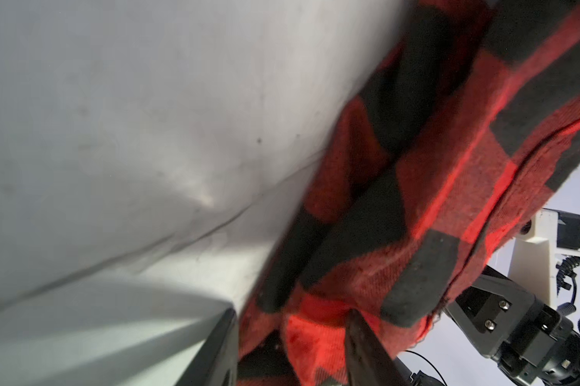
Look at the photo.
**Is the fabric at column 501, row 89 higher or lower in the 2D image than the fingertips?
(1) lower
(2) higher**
(2) higher

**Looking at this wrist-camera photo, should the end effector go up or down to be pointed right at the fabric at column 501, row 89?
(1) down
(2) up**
(2) up

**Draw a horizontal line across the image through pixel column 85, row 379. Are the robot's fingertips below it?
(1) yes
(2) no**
(2) no

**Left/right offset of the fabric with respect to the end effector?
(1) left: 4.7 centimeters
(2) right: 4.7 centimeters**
(2) right: 4.7 centimeters

